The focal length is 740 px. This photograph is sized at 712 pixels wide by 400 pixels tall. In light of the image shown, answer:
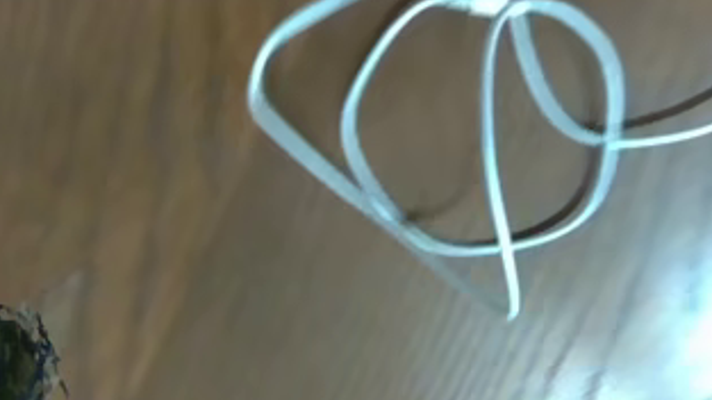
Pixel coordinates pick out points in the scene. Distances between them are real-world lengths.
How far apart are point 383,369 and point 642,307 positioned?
0.104 meters

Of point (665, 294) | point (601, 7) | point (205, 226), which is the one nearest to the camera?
point (601, 7)

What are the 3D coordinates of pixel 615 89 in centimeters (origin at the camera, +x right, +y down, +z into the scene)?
(9.4, -4.0, 26.0)

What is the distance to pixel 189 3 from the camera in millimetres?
275

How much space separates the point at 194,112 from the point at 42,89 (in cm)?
6.3

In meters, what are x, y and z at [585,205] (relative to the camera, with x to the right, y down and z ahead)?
(0.086, 0.002, 0.273)

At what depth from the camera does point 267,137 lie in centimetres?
28.5

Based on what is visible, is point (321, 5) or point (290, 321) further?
point (290, 321)

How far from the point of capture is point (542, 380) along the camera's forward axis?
0.296 metres

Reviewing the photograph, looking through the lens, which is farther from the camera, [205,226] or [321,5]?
[205,226]

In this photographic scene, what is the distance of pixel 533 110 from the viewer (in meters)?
0.266

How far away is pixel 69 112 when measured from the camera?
295mm

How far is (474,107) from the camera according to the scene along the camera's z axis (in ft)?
0.885

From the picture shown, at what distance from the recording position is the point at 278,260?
29.9cm

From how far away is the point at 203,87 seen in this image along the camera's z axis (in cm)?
28.4

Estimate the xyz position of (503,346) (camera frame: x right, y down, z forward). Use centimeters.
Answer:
(5.8, 5.7, 29.5)

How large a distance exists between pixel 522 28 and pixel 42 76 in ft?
0.613

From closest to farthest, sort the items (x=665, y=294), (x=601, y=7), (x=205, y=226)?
(x=601, y=7), (x=665, y=294), (x=205, y=226)

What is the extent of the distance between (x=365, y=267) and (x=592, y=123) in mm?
103

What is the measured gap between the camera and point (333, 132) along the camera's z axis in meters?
0.281

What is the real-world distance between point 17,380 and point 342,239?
199mm

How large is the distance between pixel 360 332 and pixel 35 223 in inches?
5.53
